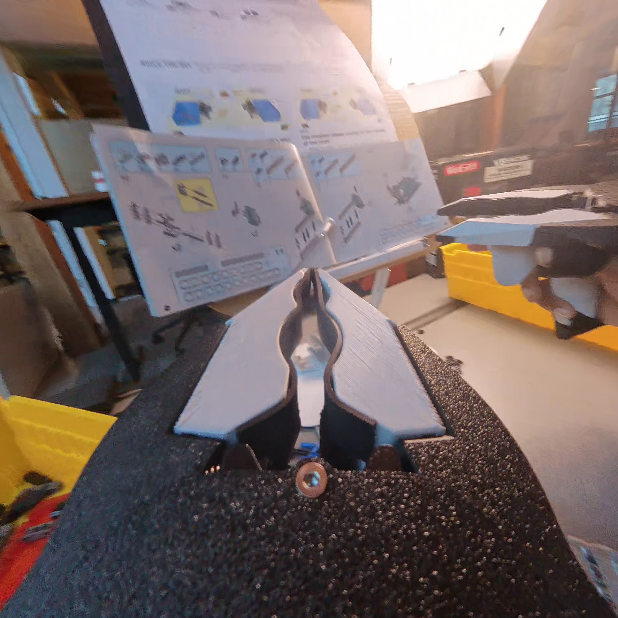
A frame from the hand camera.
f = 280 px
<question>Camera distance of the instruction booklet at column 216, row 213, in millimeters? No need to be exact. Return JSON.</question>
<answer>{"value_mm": 226}</answer>
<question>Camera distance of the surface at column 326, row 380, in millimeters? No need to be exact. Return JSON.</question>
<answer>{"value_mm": 78}</answer>
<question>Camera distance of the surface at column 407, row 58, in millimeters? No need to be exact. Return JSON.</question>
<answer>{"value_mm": 518}</answer>
